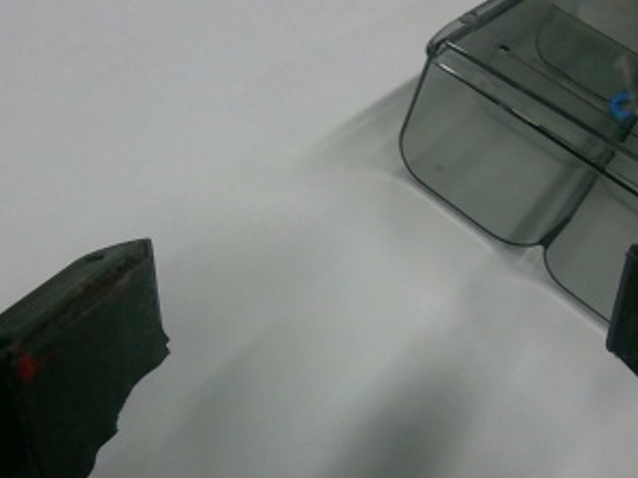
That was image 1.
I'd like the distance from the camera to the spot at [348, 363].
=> The depth at the spot at [348, 363] is 12.7 centimeters.
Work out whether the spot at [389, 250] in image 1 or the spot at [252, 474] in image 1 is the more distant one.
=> As for the spot at [389, 250] in image 1 and the spot at [252, 474] in image 1, the farther away is the spot at [389, 250] in image 1.
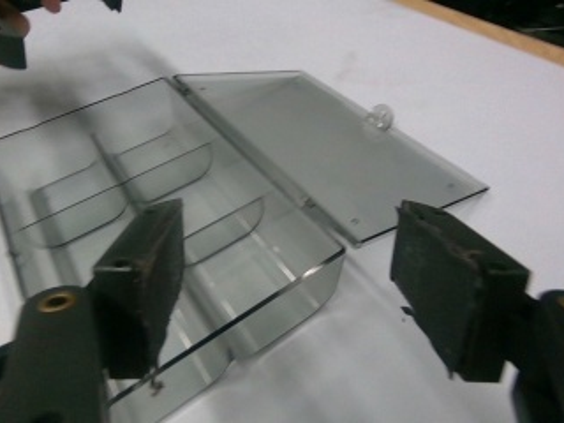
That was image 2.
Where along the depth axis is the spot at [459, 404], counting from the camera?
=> Looking through the camera, the spot at [459, 404] is about 16.8 centimeters away.
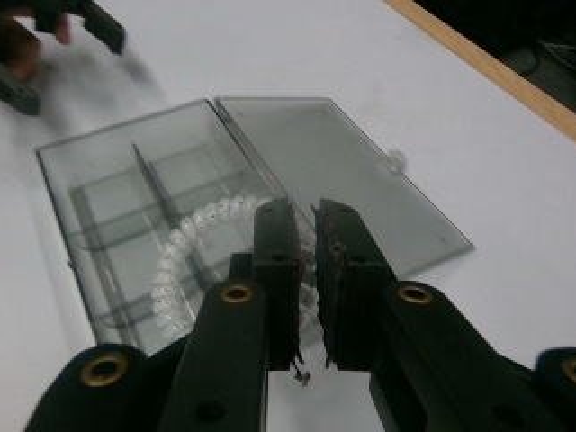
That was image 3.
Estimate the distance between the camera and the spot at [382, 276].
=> In this image, the depth of the spot at [382, 276] is roughly 7.8 centimeters.
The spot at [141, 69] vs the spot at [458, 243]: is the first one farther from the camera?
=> yes
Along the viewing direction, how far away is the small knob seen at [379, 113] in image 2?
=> Seen from the camera, the small knob seen at [379, 113] in image 2 lies at a depth of 30.1 centimeters.
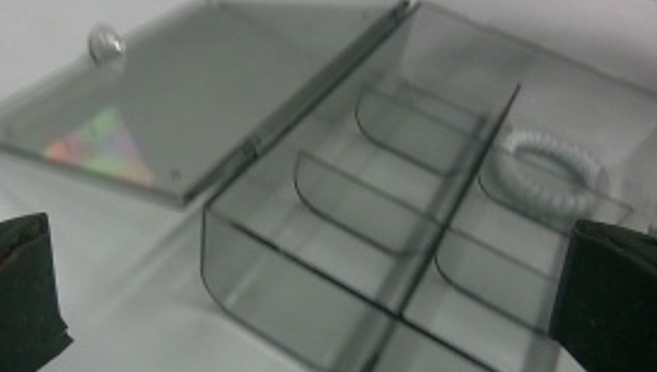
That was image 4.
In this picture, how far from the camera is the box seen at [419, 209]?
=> The camera sees the box seen at [419, 209] at a depth of 22.9 centimeters.
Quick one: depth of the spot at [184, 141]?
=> The camera's distance to the spot at [184, 141] comes out to 23.1 centimeters.
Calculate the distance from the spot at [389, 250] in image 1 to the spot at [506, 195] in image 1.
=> Measured point to point, the spot at [389, 250] in image 1 and the spot at [506, 195] in image 1 are 4.1 centimeters apart.
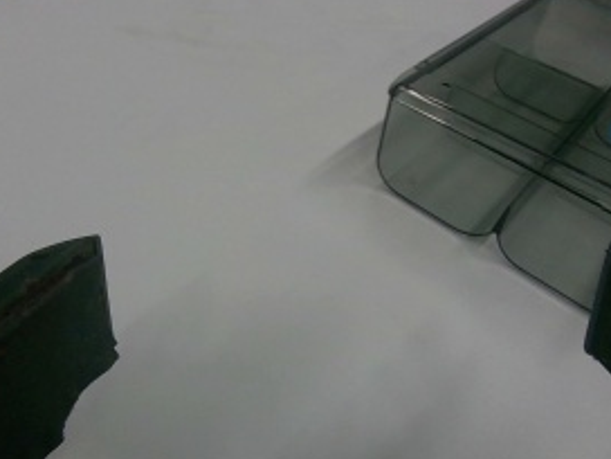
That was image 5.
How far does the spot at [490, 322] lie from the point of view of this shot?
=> In camera coordinates, the spot at [490, 322] has a depth of 18.2 centimeters.
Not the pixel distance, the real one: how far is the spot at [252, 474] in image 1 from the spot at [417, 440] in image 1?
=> As the crow flies, the spot at [252, 474] in image 1 to the spot at [417, 440] in image 1 is 4.2 centimeters.
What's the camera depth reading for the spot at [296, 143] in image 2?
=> Along the camera's viewing axis, the spot at [296, 143] in image 2 is 28.1 centimeters out.
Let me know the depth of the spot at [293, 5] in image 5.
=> As far as I can tell, the spot at [293, 5] in image 5 is 35.2 centimeters from the camera.
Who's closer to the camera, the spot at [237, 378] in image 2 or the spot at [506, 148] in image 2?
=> Between the spot at [506, 148] in image 2 and the spot at [237, 378] in image 2, the nearer to the camera turns out to be the spot at [237, 378] in image 2.
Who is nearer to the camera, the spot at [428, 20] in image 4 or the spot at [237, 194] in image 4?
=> Of the spot at [428, 20] in image 4 and the spot at [237, 194] in image 4, the camera is closer to the spot at [237, 194] in image 4.
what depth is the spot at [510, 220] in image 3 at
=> The spot at [510, 220] in image 3 sits 31.4 centimeters from the camera.
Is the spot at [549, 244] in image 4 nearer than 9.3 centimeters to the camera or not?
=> no
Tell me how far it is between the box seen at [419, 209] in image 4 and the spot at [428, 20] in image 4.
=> The actual distance between the box seen at [419, 209] in image 4 and the spot at [428, 20] in image 4 is close to 10.2 centimeters.
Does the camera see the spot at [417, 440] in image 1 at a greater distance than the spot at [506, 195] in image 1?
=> no
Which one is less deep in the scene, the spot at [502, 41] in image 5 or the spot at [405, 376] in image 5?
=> Looking at the spot at [502, 41] in image 5 and the spot at [405, 376] in image 5, the camera sits closer to the spot at [405, 376] in image 5.
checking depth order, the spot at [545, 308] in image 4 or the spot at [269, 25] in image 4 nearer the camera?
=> The spot at [545, 308] in image 4 and the spot at [269, 25] in image 4 differ in depth, and the closer of them is the spot at [545, 308] in image 4.
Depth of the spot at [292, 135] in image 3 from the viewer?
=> Seen from the camera, the spot at [292, 135] in image 3 lies at a depth of 34.1 centimeters.
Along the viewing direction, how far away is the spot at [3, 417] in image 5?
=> Along the camera's viewing axis, the spot at [3, 417] in image 5 is 6.1 centimeters out.
